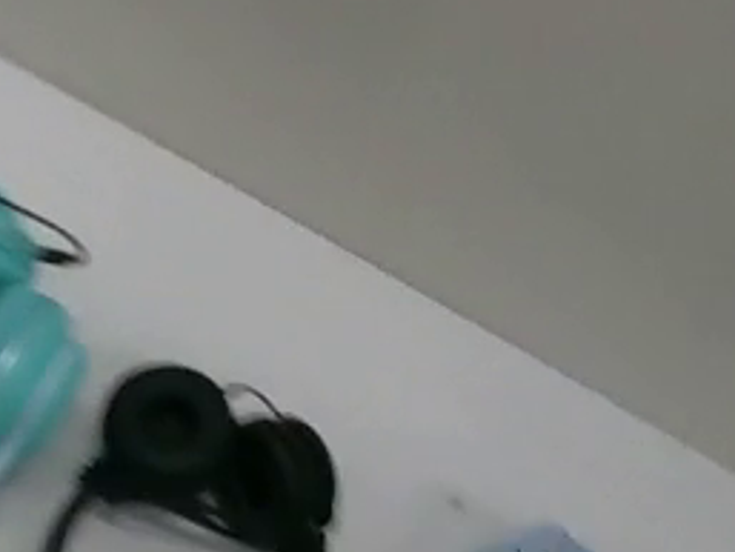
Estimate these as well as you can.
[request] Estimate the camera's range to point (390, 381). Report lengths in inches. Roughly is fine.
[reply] 28 inches
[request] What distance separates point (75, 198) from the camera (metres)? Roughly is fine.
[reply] 0.65 metres
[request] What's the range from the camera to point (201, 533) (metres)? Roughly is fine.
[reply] 0.58 metres
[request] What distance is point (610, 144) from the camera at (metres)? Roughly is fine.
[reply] 0.66 metres
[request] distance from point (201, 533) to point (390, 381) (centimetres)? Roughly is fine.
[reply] 18 centimetres
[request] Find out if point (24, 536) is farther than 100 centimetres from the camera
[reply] No
